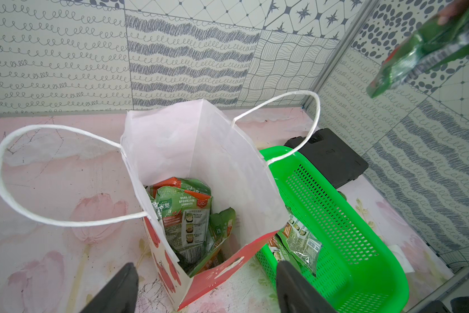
If the robot picked up the bag located at x=181, y=140, it would carry it to the green packet located at x=431, y=53 by moving it to the right in the frame.
the depth move for the green packet located at x=431, y=53 to reach the bag located at x=181, y=140, relative to the camera, is farther
In this shot, the vertical image direction of the green packet located at x=431, y=53 with respect to the bag located at x=181, y=140 is up.
